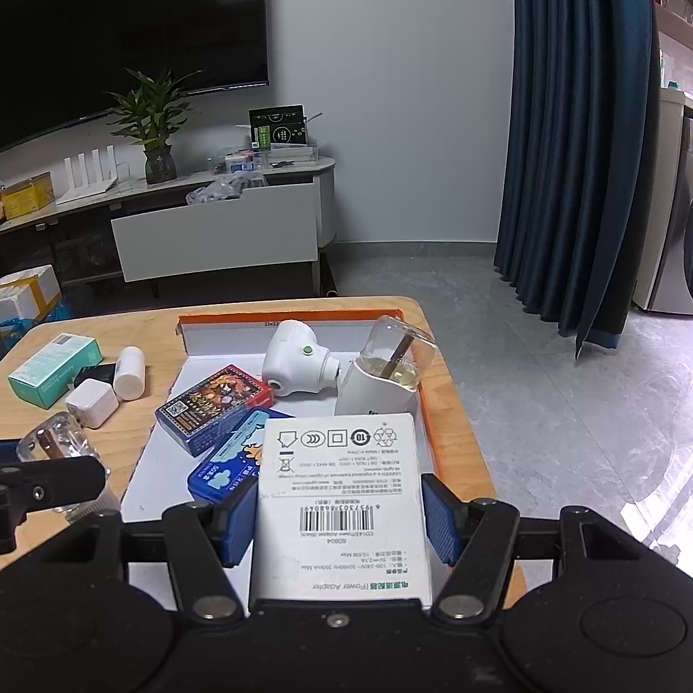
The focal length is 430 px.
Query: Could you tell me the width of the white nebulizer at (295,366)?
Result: It's about 5.4 cm across.
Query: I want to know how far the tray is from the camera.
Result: 42.3 cm or so.
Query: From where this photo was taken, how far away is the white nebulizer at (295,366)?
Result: Roughly 34.9 cm from the viewpoint.
